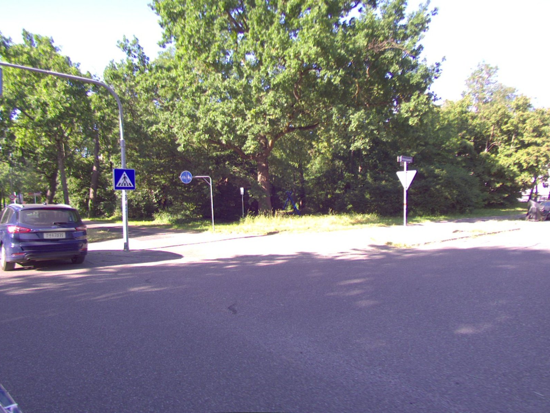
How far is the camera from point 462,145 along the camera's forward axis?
33.6 m

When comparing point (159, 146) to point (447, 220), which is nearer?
point (159, 146)

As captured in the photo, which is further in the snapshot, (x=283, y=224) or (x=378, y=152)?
(x=378, y=152)

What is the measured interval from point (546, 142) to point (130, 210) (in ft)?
141

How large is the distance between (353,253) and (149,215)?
2980cm

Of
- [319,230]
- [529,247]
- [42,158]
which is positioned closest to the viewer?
[529,247]

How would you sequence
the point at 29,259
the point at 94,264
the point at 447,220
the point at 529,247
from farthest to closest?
1. the point at 447,220
2. the point at 529,247
3. the point at 94,264
4. the point at 29,259

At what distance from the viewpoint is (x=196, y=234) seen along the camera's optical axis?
1740cm

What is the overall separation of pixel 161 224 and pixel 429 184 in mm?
21121

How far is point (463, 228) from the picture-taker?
60.5 ft

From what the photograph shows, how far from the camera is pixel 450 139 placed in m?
32.1

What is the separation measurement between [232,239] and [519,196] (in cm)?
4240

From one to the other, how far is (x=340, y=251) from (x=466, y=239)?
21.7 feet

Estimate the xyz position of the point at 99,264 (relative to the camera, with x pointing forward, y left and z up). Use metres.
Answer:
(9.13, 4.82, -1.55)

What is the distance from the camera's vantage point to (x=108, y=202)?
133ft

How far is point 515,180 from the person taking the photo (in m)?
40.1

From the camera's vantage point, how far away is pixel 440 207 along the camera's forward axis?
2837 centimetres

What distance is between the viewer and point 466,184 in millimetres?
29361

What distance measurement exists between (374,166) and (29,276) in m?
33.3

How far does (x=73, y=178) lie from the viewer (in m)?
40.6

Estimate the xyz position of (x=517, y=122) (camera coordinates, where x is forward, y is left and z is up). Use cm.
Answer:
(3643, -2454, 827)

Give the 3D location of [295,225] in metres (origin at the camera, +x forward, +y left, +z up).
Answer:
(19.57, -1.12, -1.07)

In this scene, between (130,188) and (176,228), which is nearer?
(130,188)
